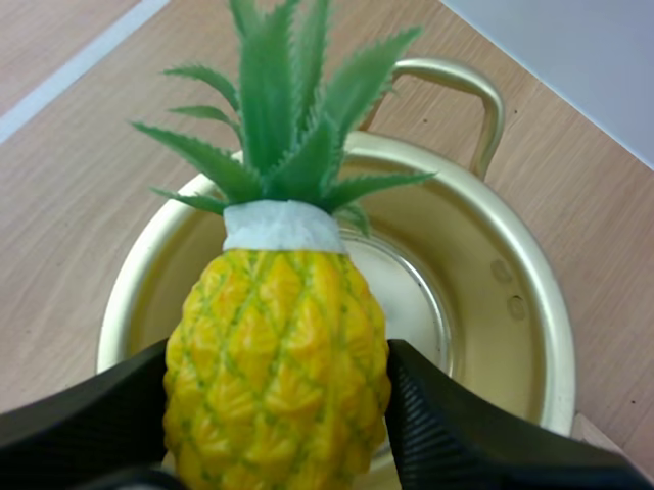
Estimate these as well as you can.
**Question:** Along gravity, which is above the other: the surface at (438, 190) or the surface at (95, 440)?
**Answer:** The surface at (95, 440).

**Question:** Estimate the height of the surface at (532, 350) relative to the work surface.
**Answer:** Approximately 7 centimeters.

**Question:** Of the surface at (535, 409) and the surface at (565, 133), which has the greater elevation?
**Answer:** The surface at (535, 409).

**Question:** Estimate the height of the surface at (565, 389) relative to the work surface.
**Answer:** Approximately 7 centimeters.

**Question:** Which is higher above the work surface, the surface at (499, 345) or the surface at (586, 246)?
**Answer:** The surface at (499, 345).

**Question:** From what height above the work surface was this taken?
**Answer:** Approximately 21 centimeters.

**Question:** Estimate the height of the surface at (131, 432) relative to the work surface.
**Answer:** Approximately 11 centimeters.

